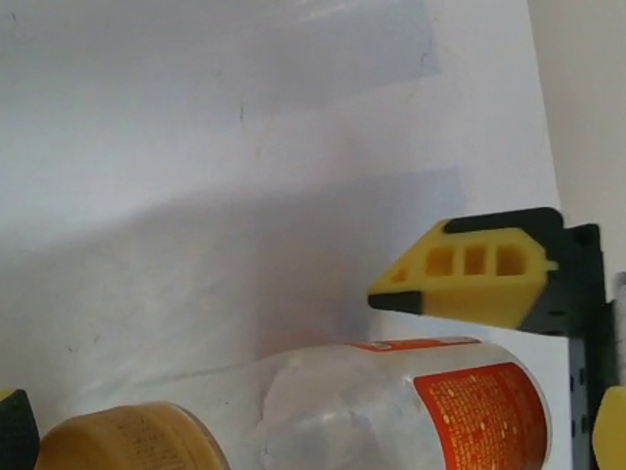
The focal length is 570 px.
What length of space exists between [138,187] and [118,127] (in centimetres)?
1.5

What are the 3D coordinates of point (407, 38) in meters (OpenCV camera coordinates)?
(0.046, -0.097, 0.273)

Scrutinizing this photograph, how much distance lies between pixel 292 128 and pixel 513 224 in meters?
0.08

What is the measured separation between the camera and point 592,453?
0.611ft

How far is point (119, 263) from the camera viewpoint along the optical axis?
0.418 feet

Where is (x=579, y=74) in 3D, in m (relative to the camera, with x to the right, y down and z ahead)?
(0.277, -0.167, 0.581)

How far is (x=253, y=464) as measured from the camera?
0.10 meters

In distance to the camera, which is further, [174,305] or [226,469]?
[174,305]

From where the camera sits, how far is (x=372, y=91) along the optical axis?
0.781 feet

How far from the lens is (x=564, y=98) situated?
0.59 meters

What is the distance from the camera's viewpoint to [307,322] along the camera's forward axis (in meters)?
0.19

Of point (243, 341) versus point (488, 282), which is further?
point (488, 282)

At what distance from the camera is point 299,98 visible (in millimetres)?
192

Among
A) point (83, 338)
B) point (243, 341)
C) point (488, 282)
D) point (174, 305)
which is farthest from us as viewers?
point (488, 282)

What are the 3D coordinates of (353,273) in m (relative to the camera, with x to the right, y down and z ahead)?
(0.015, 0.015, 0.216)

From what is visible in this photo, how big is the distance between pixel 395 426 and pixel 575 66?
1.848 ft

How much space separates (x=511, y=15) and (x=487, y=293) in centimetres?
35.9

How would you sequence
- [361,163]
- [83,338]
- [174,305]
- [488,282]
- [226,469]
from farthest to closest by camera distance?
1. [361,163]
2. [488,282]
3. [174,305]
4. [83,338]
5. [226,469]

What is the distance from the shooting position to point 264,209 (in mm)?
172

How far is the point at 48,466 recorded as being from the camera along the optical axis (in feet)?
0.32

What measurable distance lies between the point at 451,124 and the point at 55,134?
24.6 centimetres

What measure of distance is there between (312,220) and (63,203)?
0.307ft

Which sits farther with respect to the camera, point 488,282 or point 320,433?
point 488,282
